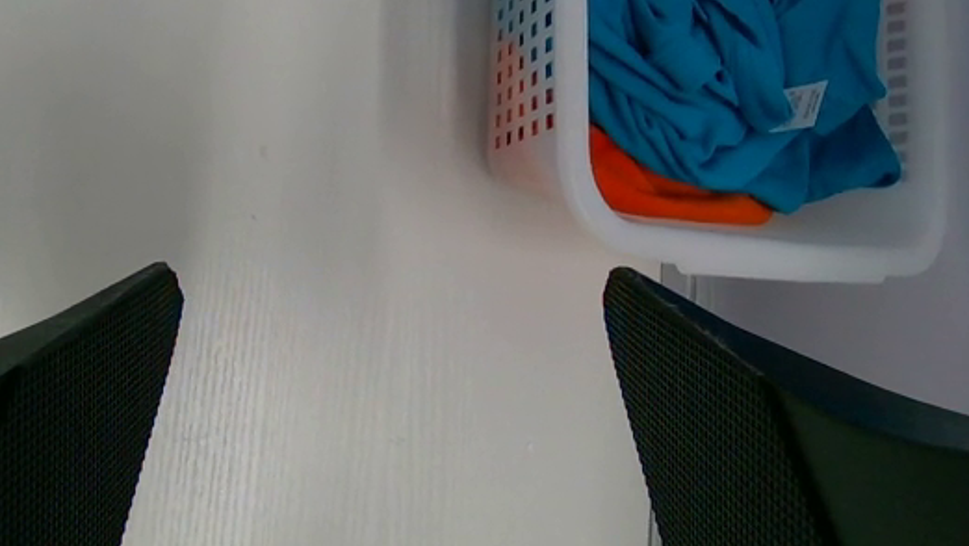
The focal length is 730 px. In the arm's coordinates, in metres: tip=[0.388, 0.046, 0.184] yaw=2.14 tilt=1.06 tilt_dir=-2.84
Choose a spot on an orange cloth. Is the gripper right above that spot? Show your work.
Orange cloth: pixel (633, 192)
Spot straight below the gripper: (216, 280)
Gap right in the picture: about 0.159 m
Gap up in the picture: about 0.039 m
Picture right, in the arm's axes = (cos(yaw), sin(yaw)) = (cos(2.14), sin(2.14)) = (-0.539, 0.842)
Picture up, in the arm's axes = (-sin(yaw), cos(yaw)) = (-0.842, -0.539)
Move = gap right * picture right + gap up * picture up = 0.159 * (-0.539, 0.842) + 0.039 * (-0.842, -0.539) = (-0.119, 0.113) m
New position = tip + move = (0.388, 0.046) + (-0.119, 0.113) = (0.269, 0.159) m
Distance to move = sqrt((-0.119)^2 + 0.113^2) = 0.164 m
Lined up (within 0.02 m)? 0.164 >= 0.02, so no
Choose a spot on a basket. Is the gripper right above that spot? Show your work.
Basket: pixel (865, 234)
Spot straight below the gripper: (216, 280)
Gap right in the picture: about 0.318 m
Gap up in the picture: about 0.027 m
Picture right, in the arm's axes = (cos(yaw), sin(yaw)) = (cos(2.14), sin(2.14)) = (-0.539, 0.842)
Picture up, in the arm's axes = (-sin(yaw), cos(yaw)) = (-0.842, -0.539)
Move = gap right * picture right + gap up * picture up = 0.318 * (-0.539, 0.842) + 0.027 * (-0.842, -0.539) = (-0.194, 0.253) m
New position = tip + move = (0.388, 0.046) + (-0.194, 0.253) = (0.194, 0.299) m
Distance to move = sqrt((-0.194)^2 + 0.253^2) = 0.319 m
Lined up (within 0.02 m)? 0.319 >= 0.02, so no
